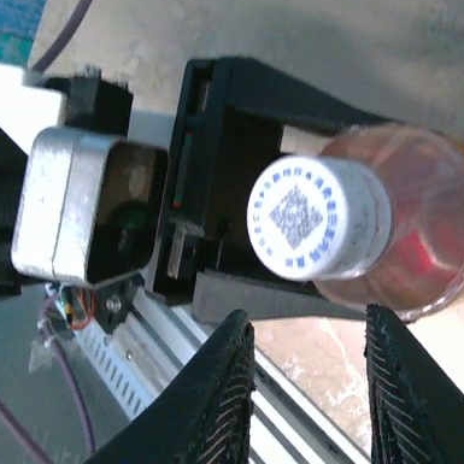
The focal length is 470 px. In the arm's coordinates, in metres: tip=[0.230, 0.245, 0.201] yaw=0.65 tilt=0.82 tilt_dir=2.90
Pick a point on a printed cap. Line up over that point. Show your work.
Printed cap: at (309, 217)
Spot straight below the gripper: (412, 299)
Offset right in the image ≈ -0.006 m
Offset up in the image ≈ 0.023 m
Image right, in the arm's axes = (cos(yaw), sin(yaw)) = (cos(0.65), sin(0.65)) = (0.796, 0.605)
Image up, in the arm's axes = (-sin(yaw), cos(yaw)) = (-0.605, 0.796)
Move = offset right × image right + offset up × image up = -0.006 × (0.796, 0.605) + 0.023 × (-0.605, 0.796) = (-0.019, 0.015) m
Goal = tip + move = (0.230, 0.245) + (-0.019, 0.015) = (0.211, 0.260) m
Distance to move = √((-0.019)² + 0.015²) = 0.024 m
Lined up before moving (within 0.02 m)? 0.024 ≥ 0.02, so no
